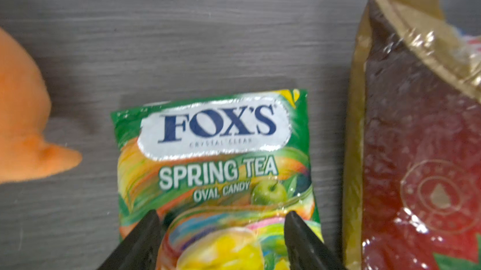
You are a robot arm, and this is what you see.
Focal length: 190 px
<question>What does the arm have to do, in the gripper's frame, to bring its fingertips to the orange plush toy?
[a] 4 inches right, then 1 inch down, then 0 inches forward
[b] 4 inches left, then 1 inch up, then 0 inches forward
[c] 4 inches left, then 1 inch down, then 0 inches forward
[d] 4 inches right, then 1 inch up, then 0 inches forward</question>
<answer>[b]</answer>
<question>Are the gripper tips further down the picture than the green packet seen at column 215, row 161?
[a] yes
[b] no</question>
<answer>[a]</answer>
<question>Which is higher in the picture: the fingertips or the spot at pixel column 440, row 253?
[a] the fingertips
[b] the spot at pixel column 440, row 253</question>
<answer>[a]</answer>
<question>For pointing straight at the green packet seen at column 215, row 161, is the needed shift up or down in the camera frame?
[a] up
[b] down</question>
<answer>[a]</answer>
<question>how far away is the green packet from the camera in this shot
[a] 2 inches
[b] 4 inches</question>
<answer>[b]</answer>
